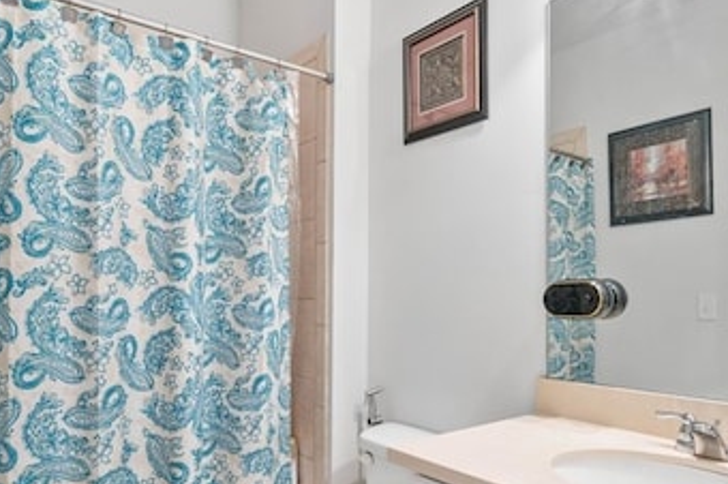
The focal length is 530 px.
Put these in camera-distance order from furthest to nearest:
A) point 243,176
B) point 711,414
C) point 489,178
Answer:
point 243,176
point 489,178
point 711,414

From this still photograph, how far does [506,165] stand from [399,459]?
858mm

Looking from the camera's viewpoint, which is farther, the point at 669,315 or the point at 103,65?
the point at 103,65

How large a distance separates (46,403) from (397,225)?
1.16 meters

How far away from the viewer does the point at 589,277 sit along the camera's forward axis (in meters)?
1.29

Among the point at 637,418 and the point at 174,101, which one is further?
the point at 174,101

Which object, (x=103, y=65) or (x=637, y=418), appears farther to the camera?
(x=103, y=65)

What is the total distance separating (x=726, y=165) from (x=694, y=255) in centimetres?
19

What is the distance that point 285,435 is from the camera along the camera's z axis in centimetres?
176

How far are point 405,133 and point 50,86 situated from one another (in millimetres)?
1028

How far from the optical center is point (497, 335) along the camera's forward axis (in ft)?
4.83

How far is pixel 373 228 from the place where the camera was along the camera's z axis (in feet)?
6.44

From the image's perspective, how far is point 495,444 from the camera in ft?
3.47

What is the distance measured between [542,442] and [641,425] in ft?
0.83

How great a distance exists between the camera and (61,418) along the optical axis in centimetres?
143

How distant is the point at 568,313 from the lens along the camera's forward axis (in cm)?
121

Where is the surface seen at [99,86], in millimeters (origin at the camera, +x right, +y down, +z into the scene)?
(-732, -421, 1567)

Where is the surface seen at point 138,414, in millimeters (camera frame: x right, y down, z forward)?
(-657, 512, 1541)

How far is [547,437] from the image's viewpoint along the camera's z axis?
3.62ft

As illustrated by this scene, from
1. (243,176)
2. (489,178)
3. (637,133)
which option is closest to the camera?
(637,133)

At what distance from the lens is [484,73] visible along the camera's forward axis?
156cm

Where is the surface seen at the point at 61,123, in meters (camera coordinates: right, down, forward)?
(-0.82, -0.31, 1.53)

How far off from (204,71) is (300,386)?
1.15m
